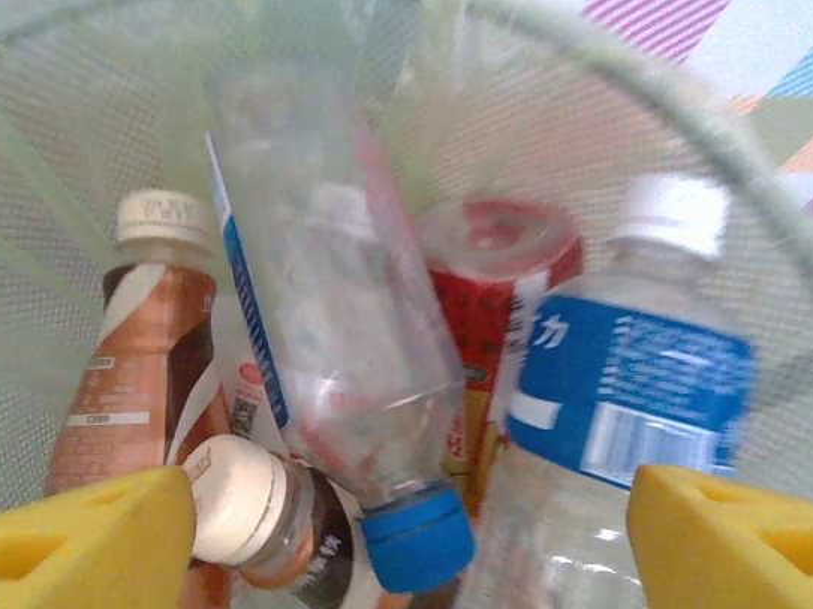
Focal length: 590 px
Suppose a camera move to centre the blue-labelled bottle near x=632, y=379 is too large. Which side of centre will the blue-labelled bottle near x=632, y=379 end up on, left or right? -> left
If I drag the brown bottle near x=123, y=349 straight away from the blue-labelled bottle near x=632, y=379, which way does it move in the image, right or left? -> left
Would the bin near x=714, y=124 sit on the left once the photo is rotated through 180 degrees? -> yes
